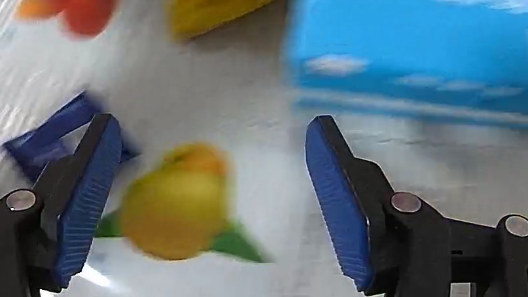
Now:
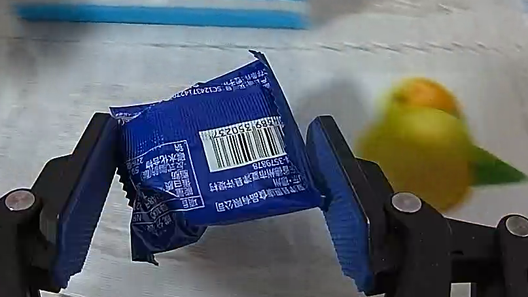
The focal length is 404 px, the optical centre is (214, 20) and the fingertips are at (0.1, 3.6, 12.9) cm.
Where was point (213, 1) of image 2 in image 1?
[498, 115]
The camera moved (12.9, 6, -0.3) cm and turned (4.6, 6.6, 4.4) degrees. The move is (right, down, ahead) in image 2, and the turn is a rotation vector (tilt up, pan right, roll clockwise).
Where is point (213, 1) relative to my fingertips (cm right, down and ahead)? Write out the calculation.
Same point in image 1: (498, 115)
Lens distortion: too large to triangulate
Estimated depth ~ 17.5 cm
Right of the camera = (x - centre x) * depth / focal length = (213 - 214) * 17.5 / 404 = 0.0 cm
Down from the camera = (y - centre y) * depth / focal length = (1 - 20) * 17.5 / 404 = -0.8 cm
From the fingertips = (right, down, depth) - fingertips = (0.0, -0.8, 17.5) - (0.1, 3.6, 12.9) = (-0.1, -4.4, 4.6) cm
Between the fingers? no
